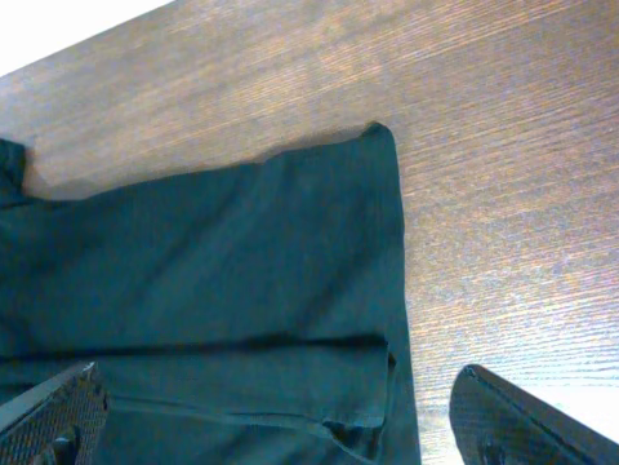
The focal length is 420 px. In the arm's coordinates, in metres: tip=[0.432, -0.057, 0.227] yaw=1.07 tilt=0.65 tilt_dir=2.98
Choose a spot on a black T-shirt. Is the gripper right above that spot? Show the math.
Black T-shirt: pixel (210, 279)
Going straight down, the gripper lands at: (354, 331)
Offset right in the picture ≈ -0.118 m
Offset up in the picture ≈ 0.040 m
Picture right, in the arm's axes = (cos(yaw), sin(yaw)) = (cos(1.07), sin(1.07)) = (0.480, 0.877)
Picture up, in the arm's axes = (-sin(yaw), cos(yaw)) = (-0.877, 0.480)
Move = offset right · picture right + offset up · picture up = -0.118 · (0.480, 0.877) + 0.040 · (-0.877, 0.480) = (-0.092, -0.084) m
Target = tip + move = (0.432, -0.057) + (-0.092, -0.084) = (0.340, -0.141) m
Length of the move = √((-0.092)² + (-0.084)²) = 0.125 m
Lined up (within 0.02 m)? 0.125 ≥ 0.02, so no
